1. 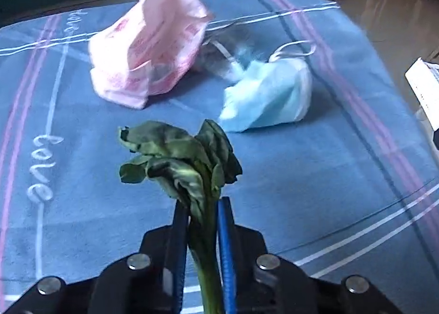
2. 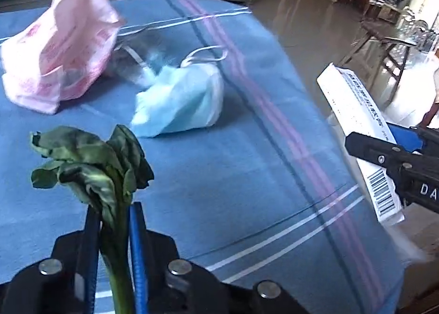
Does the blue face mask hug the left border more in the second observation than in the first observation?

yes

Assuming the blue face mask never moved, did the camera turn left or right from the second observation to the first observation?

left

